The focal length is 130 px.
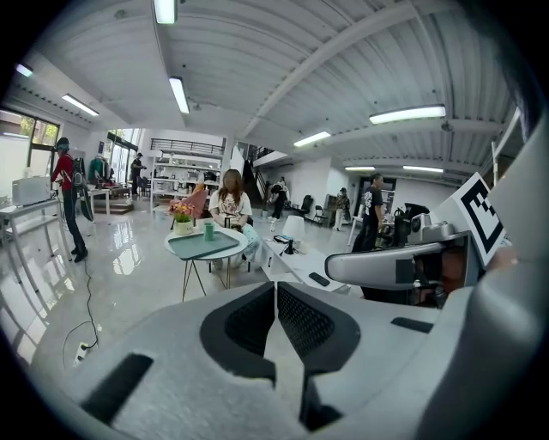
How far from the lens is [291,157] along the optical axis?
16.964 ft

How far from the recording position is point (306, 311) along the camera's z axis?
0.068 metres

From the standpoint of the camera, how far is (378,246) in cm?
315.5

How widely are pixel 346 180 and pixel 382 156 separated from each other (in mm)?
1888

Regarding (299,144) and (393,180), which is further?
(393,180)

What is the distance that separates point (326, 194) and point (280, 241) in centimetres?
398.1

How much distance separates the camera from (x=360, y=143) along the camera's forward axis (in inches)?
121.13

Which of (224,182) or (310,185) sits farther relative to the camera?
(310,185)

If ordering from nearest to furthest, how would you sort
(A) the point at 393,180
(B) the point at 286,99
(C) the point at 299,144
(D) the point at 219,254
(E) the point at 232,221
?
(D) the point at 219,254 → (E) the point at 232,221 → (B) the point at 286,99 → (C) the point at 299,144 → (A) the point at 393,180

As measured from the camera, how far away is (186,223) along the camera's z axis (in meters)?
0.700

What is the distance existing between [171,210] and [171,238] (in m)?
0.161

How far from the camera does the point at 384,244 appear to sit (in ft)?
9.856

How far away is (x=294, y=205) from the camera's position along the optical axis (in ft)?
18.913

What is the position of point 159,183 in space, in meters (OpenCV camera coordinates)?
(-3.043, -0.956, 2.697)

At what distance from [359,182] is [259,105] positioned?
5457 mm

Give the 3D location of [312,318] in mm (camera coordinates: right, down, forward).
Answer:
(22, 57, 63)

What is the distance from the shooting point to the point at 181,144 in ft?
12.304

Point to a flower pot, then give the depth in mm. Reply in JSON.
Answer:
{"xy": [179, 226], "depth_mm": 672}
